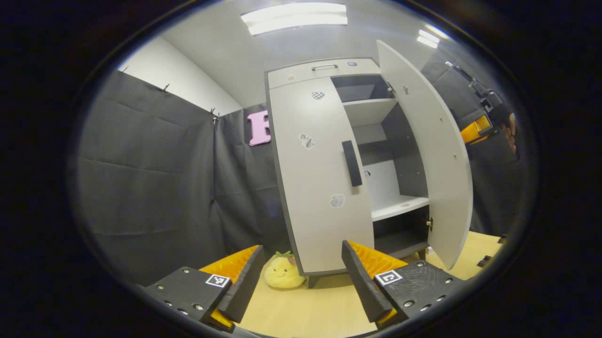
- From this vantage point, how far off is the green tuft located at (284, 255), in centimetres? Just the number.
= 57.8
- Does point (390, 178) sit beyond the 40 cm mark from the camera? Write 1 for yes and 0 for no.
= 1
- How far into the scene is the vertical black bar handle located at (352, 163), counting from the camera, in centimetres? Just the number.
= 40.4
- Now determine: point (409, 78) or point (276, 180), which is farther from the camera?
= point (276, 180)
